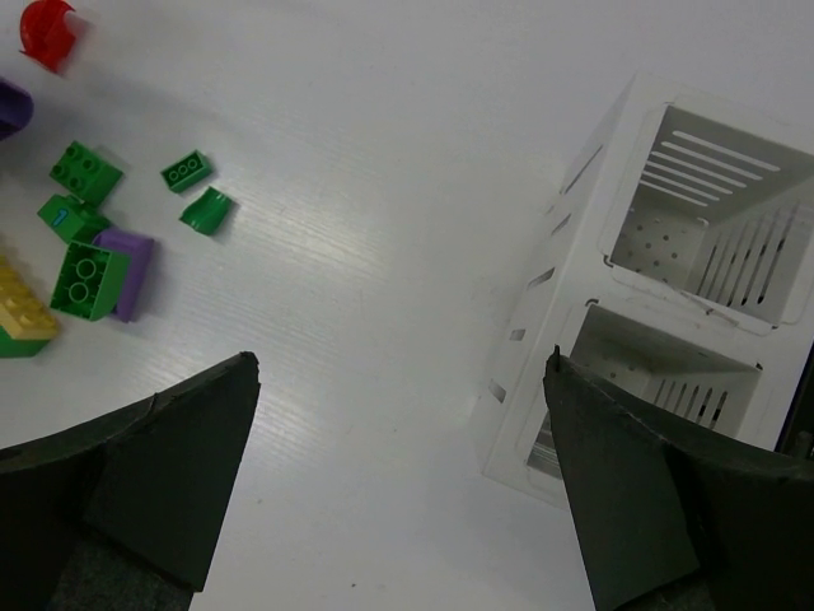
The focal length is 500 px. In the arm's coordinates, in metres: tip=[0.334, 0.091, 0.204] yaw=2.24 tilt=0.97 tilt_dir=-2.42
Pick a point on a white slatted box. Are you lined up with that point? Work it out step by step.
White slatted box: at (547, 331)
Spot straight below the gripper: (436, 356)
Gap right in the picture ≈ 0.054 m
Gap up in the picture ≈ 0.012 m
Picture right, in the arm's axes = (cos(yaw), sin(yaw)) = (cos(2.24), sin(2.24)) = (-0.620, 0.784)
Picture up, in the arm's axes = (-sin(yaw), cos(yaw)) = (-0.784, -0.620)
Move = gap right × picture right + gap up × picture up = 0.054 × (-0.620, 0.784) + 0.012 × (-0.784, -0.620) = (-0.043, 0.035) m
New position = tip + move = (0.334, 0.091) + (-0.043, 0.035) = (0.291, 0.126) m
Distance to move = √((-0.043)² + 0.035²) = 0.055 m
Lined up (within 0.02 m)? 0.055 ≥ 0.02, so no
